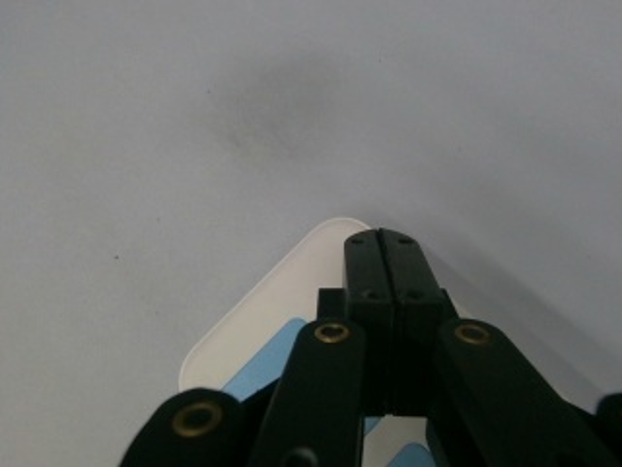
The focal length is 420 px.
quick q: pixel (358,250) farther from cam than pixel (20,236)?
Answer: no
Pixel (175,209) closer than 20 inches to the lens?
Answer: yes
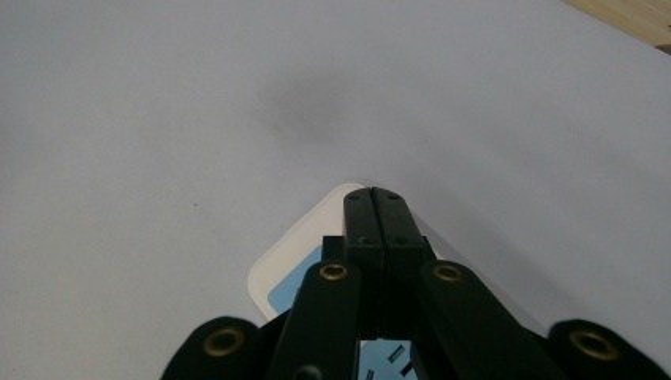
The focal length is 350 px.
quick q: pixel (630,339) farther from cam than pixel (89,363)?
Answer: no
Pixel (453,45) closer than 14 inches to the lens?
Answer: yes
